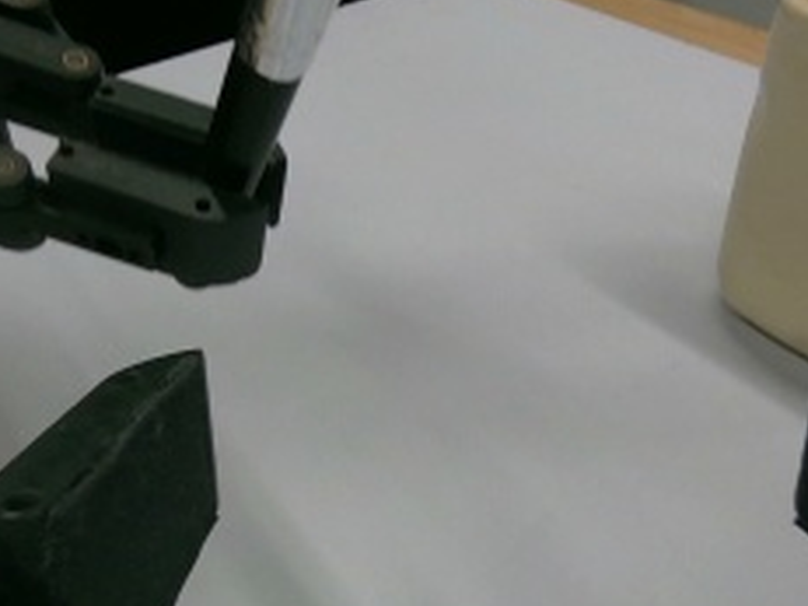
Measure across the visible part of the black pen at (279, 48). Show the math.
Real size ≈ 1.2 cm
Endpoints: (238, 29), (311, 63)
Size in pixels = √((311 − 238)² + (63 − 29)²) = 81 px
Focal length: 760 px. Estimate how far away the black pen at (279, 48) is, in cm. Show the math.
Distance = focal length × real size / size in pixels = 760 × 1.2 / 81 = 11.3 cm
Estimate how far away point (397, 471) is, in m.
0.226
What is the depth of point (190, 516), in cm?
9.1
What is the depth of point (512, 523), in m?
0.211
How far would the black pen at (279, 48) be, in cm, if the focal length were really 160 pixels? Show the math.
Distance = focal length × real size / size in pixels = 160 × 1.2 / 81 = 2.4 cm
